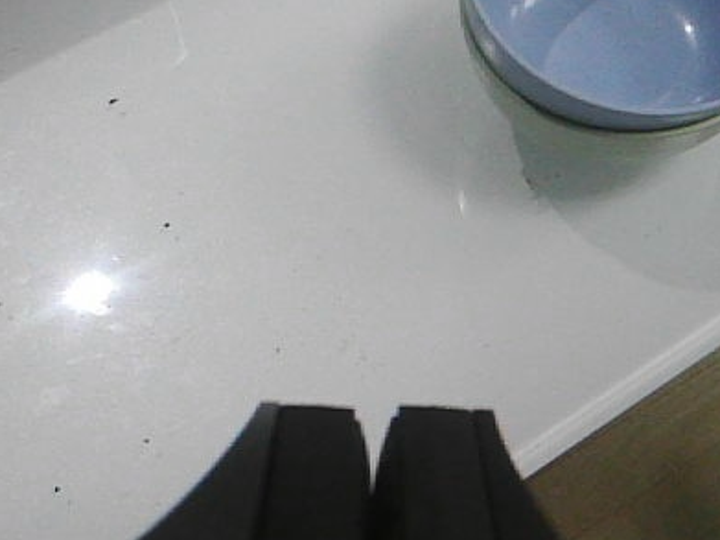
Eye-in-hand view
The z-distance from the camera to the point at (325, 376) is 36.6 cm.
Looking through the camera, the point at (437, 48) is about 43.2 cm away.
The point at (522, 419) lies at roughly 35.2 cm from the camera.
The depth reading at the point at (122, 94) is 43.3 cm.
